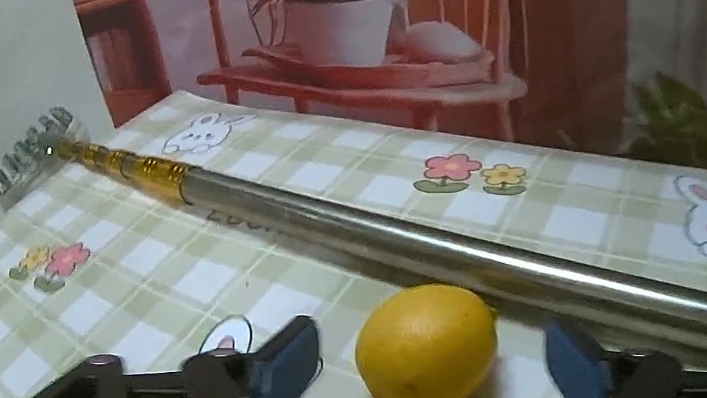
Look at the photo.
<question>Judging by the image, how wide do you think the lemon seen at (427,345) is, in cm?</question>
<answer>6.0 cm.</answer>
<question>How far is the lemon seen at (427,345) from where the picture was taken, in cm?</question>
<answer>21.0 cm.</answer>
